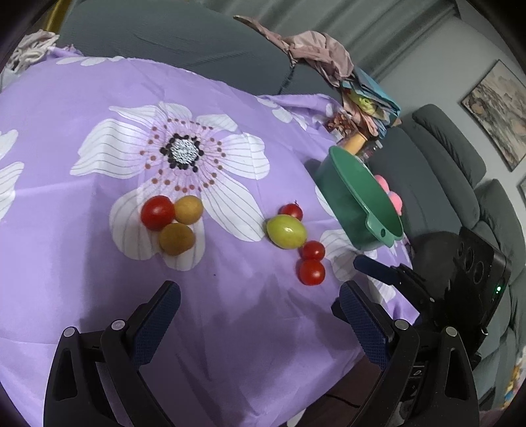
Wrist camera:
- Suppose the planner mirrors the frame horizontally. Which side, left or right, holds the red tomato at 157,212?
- right
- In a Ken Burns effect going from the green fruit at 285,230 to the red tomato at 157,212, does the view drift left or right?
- left
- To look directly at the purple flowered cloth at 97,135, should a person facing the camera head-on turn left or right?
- right
